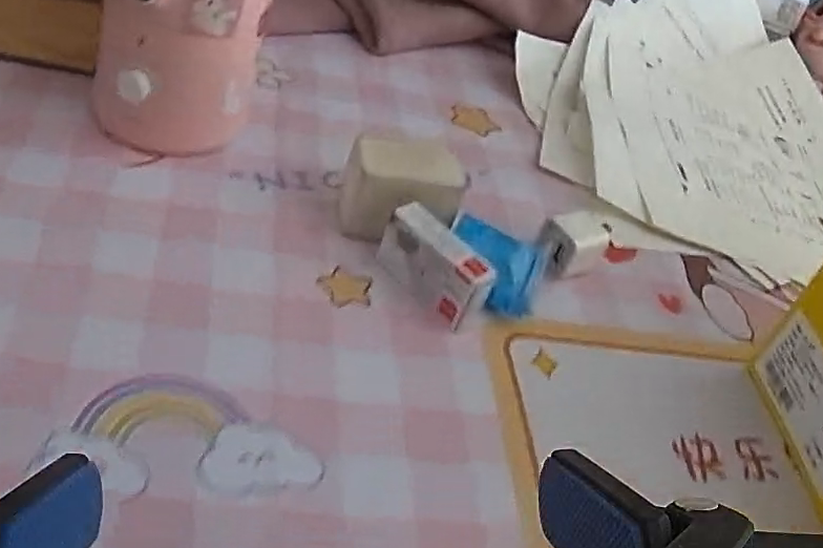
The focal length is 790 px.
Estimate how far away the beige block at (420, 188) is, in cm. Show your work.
Actual size ~ 6.1 cm
Opposite edges: (338, 188), (466, 188)
Apparent size = 466 - 338 = 128 px
Depth = focal length * actual size / apparent size = 790 * 6.1 / 128 = 37.6 cm
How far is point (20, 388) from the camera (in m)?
0.274
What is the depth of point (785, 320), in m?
0.359
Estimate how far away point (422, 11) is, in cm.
55.8
